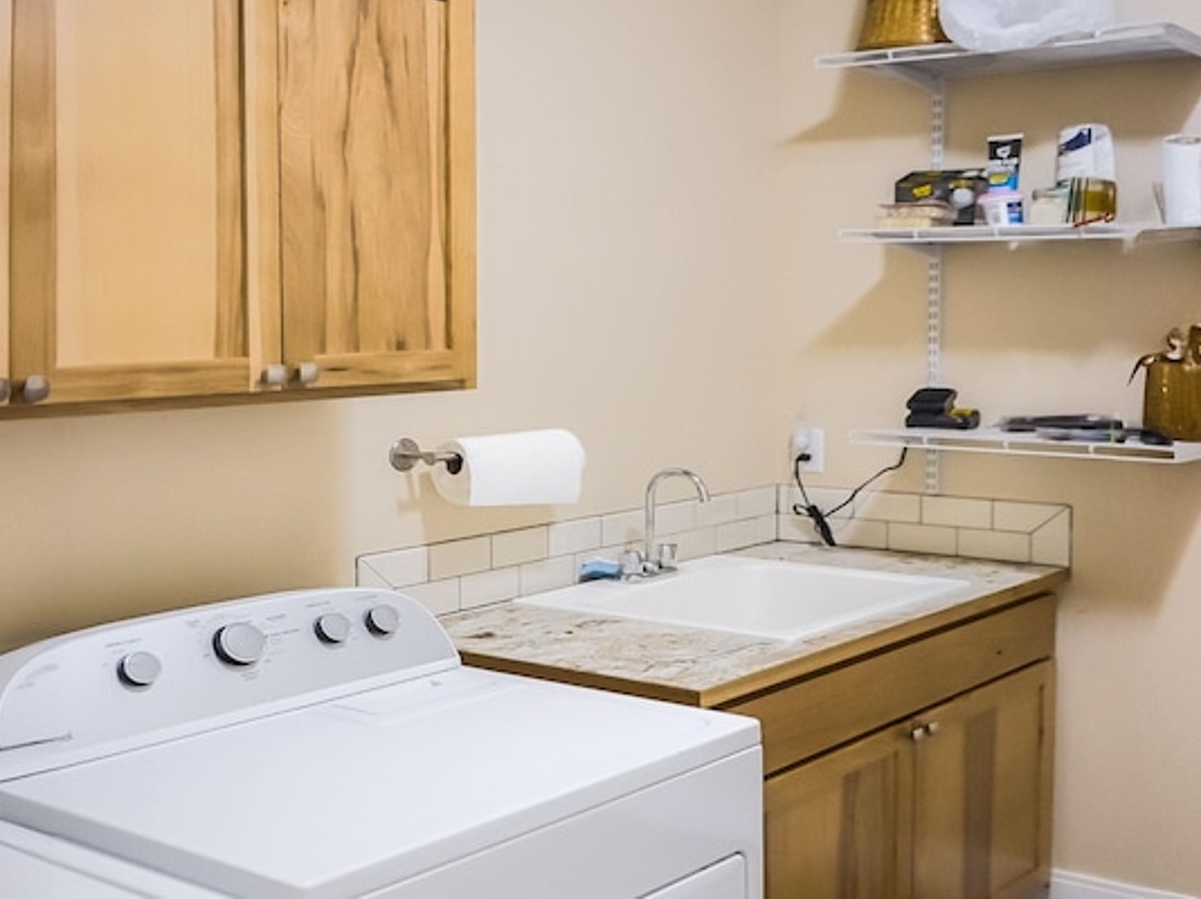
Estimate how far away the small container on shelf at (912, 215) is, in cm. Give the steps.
Edge pixels: (878, 217), (956, 214)
True size ≈ 16.2 cm
Size in pixels = sqrt((956 - 878)^2 + (217 - 214)^2) = 78 px
Focal length ≈ 1600 px
Distance from the camera = focal length * true size / size in pixels = 1600 * 16.2 / 78 = 332.3 cm
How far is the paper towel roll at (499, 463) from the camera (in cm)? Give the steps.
Edge pixels: (431, 472), (585, 466)
True size ≈ 26.8 cm
Size in pixels = sqrt((585 - 431)^2 + (472 - 466)^2) = 154 px
Distance from the camera = focal length * true size / size in pixels = 1600 * 26.8 / 154 = 278.4 cm
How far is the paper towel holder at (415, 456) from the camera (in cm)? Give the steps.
Edge pixels: (388, 454), (463, 458)
True size ≈ 12.9 cm
Size in pixels = sqrt((463 - 388)^2 + (458 - 454)^2) = 75 px
Distance from the camera = focal length * true size / size in pixels = 1600 * 12.9 / 75 = 275.2 cm
